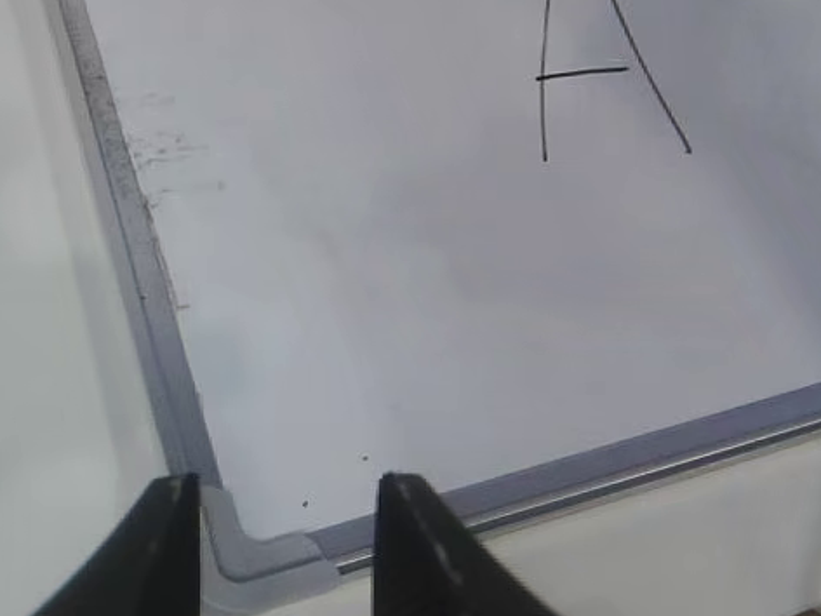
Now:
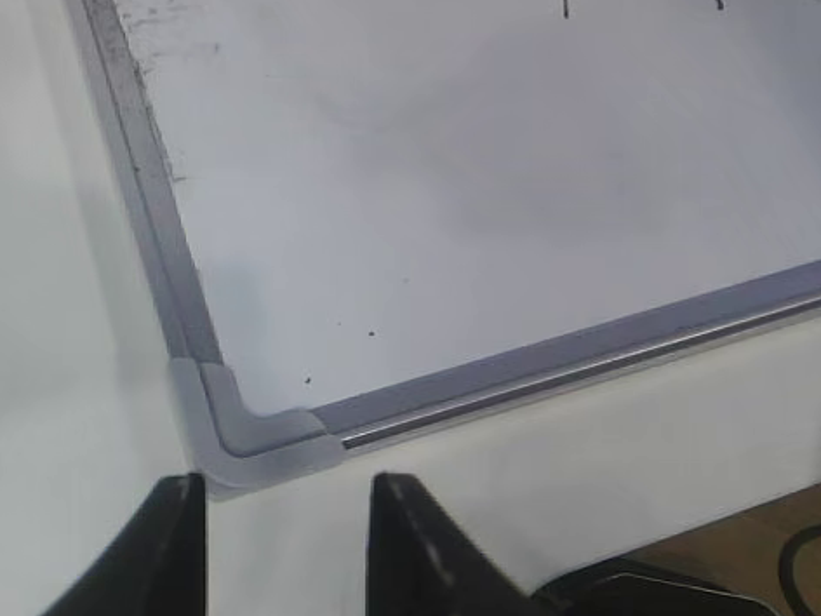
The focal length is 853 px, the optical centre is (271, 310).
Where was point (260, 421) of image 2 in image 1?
[257, 546]
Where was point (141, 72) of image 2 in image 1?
[149, 206]
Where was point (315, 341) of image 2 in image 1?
[312, 465]
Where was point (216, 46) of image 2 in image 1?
[220, 182]
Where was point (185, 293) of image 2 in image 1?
[186, 416]
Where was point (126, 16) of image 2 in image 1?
[136, 155]
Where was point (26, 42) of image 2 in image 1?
[42, 178]
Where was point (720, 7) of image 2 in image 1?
[688, 152]
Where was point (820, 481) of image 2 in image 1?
[808, 608]
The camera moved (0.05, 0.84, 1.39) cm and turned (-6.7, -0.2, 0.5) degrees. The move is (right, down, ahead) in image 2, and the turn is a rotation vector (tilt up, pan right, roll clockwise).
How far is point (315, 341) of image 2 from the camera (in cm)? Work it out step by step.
Match in image 1: (312, 465)
Lens distortion: small
Without the rotation = (312, 465) rotated by (6.7, 0.2, -0.5) degrees = (315, 363)
Disparity in y = 363 - 341 = 22 px
Pixels from centre = 363 - 310 = 53 px
Depth = (focal length · move down - pixels from centre · move ahead) / disparity = (853 · 0.84 - 53 · 1.39) / 22 = (716.52 - 73.67) / 22 = 642.85 / 22 = 29.2 cm
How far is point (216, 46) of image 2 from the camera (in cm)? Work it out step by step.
Match in image 1: (220, 182)
Lens distortion: small
Without the rotation = (220, 182) rotated by (6.7, 0.2, -0.5) degrees = (220, 78)
Disparity in y = 78 - 46 = 32 px
Pixels from centre = 78 - 310 = -232 px
Depth = (focal length · move down - pixels from centre · move ahead) / disparity = (853 · 0.84 - (-232) · 1.39) / 32 = (716.52 - (-322.48)) / 32 = 1039 / 32 = 32.5 cm
